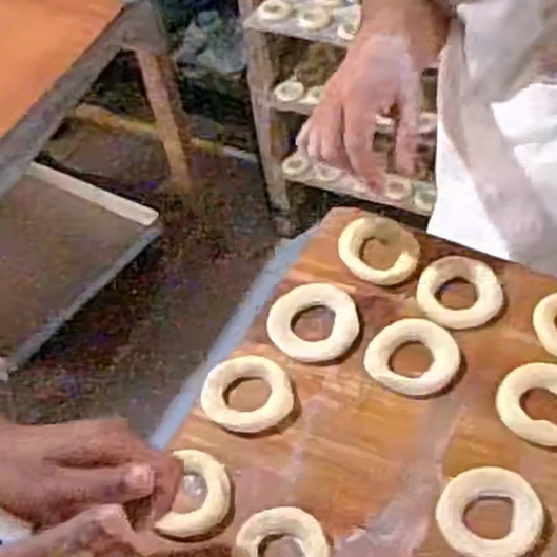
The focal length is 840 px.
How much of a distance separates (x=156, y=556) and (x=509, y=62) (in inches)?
24.20

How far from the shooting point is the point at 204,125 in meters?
2.179

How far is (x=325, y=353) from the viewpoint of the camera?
0.754 meters

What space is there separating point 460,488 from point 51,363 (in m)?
1.368

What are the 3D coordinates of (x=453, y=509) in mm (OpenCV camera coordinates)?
(137, 181, 633)

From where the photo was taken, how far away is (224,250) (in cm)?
226.4

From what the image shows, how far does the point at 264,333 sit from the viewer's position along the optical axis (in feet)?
2.541

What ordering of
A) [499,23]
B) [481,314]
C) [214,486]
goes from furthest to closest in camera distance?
[499,23]
[481,314]
[214,486]

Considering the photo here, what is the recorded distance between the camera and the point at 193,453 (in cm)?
68.6

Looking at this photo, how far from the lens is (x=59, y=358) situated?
73.90 inches

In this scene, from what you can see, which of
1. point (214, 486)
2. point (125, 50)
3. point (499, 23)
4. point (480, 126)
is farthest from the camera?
point (125, 50)

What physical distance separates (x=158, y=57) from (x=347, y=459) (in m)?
1.389

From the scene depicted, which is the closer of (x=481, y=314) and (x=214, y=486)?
(x=214, y=486)

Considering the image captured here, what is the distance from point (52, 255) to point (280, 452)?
1.275m

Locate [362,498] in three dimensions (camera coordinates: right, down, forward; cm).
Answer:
(6.8, 17.9, 65.8)

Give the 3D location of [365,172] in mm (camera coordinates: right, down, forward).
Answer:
(76, -88, 736)

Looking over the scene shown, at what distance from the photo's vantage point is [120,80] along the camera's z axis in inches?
74.05

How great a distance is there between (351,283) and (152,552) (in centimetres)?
31.1

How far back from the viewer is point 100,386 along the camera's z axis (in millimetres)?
1976

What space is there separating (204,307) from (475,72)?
1371mm

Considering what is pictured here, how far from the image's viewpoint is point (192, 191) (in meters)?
2.104

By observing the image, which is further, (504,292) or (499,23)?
(499,23)

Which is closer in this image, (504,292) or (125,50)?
(504,292)
